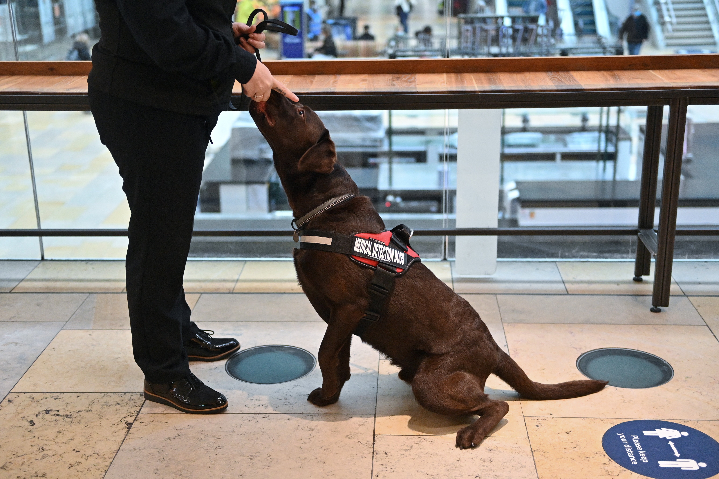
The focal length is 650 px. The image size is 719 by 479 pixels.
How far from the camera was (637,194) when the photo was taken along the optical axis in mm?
5992

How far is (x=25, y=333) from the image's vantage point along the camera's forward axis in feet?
9.92

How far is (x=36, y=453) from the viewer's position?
220 centimetres

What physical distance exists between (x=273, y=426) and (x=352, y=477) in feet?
1.34

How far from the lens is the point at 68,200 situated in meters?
4.91

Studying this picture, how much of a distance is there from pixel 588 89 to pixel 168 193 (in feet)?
5.89

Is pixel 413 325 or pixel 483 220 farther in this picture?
pixel 483 220

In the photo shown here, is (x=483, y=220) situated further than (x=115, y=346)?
Yes

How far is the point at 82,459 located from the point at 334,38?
211 inches

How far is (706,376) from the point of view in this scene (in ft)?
8.58

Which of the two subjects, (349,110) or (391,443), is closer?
(391,443)

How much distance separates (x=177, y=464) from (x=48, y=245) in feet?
8.34

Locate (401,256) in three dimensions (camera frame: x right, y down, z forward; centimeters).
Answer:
(15, 6, 231)

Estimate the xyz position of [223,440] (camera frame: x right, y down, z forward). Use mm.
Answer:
(-476, 707, 2273)

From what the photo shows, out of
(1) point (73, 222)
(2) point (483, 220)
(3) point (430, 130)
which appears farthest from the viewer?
(3) point (430, 130)

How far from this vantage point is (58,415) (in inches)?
95.0

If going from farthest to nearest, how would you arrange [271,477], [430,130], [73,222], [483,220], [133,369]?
[430,130] → [73,222] → [483,220] → [133,369] → [271,477]

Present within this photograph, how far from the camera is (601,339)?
293cm

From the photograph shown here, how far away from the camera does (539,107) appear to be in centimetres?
289

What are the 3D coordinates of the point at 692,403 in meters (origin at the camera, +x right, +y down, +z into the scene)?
(1.26, 0.62, 2.44)

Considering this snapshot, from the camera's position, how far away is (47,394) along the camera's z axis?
2.55 metres

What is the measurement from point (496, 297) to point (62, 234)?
2.44 m

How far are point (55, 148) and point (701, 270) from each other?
15.2ft
